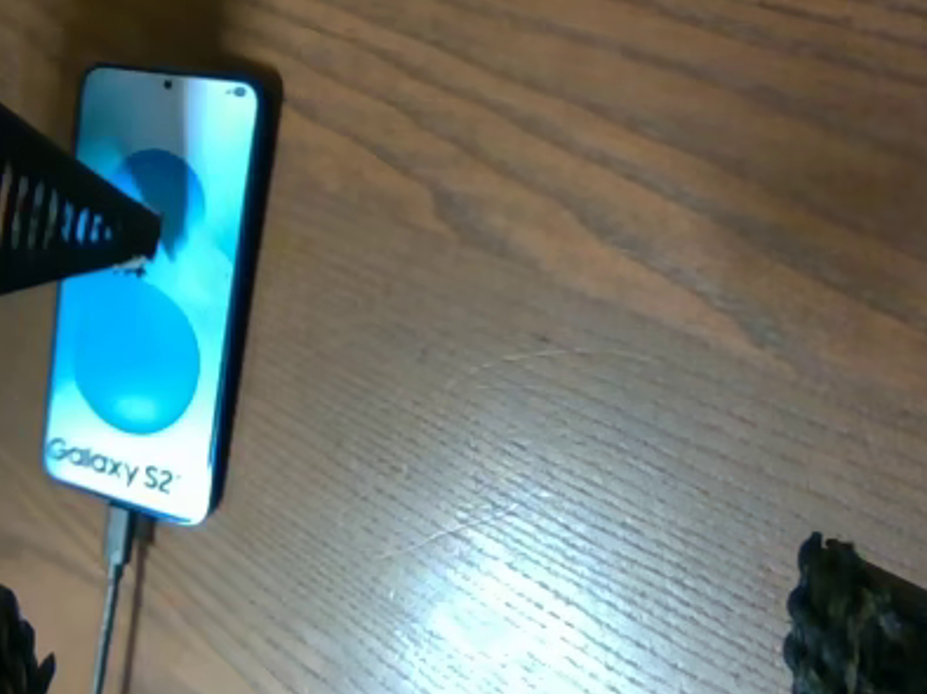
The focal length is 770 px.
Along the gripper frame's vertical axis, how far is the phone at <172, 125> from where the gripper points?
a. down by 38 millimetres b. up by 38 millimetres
b. up by 38 millimetres
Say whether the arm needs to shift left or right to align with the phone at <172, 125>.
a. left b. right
a. left
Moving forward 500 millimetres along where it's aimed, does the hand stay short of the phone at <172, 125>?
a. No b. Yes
a. No
